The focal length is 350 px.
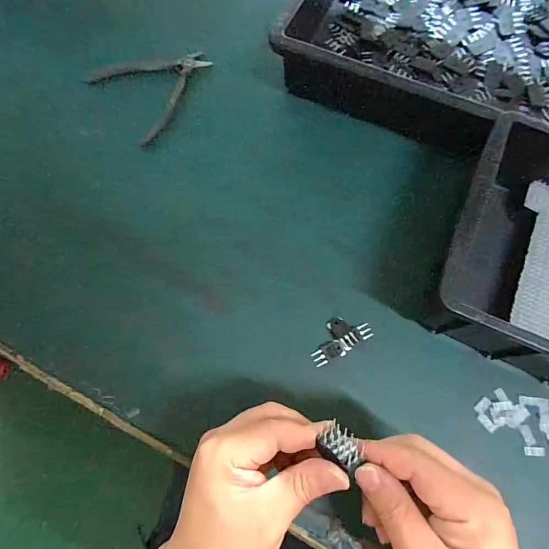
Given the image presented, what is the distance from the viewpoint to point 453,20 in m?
0.451

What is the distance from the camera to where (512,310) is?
12.62 inches

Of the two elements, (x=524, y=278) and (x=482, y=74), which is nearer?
(x=524, y=278)

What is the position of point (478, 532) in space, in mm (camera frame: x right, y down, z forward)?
(109, 138, 187)

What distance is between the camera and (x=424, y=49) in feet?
1.431

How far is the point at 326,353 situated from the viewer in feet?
1.073

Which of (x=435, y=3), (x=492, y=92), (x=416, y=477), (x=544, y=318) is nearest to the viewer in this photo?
(x=416, y=477)

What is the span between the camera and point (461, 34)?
444 millimetres

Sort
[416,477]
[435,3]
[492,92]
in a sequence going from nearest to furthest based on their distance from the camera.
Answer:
[416,477] < [492,92] < [435,3]

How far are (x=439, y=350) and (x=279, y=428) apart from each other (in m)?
0.186

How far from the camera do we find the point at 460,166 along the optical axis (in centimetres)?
36.2

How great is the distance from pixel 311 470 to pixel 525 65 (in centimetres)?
52.1

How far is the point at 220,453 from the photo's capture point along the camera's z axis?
218mm

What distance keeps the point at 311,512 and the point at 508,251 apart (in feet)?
1.002

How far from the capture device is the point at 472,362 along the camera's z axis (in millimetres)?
328

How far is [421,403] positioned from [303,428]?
15.2cm

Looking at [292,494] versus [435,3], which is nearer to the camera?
[292,494]

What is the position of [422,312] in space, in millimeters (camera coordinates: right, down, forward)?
(147, 38, 349)

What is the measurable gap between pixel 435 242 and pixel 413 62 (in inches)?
9.17

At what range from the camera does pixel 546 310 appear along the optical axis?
31.5 cm

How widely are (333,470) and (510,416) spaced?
0.640ft

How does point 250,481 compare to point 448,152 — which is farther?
point 448,152

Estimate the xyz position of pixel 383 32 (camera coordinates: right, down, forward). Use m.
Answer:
(0.137, -0.303, 0.440)
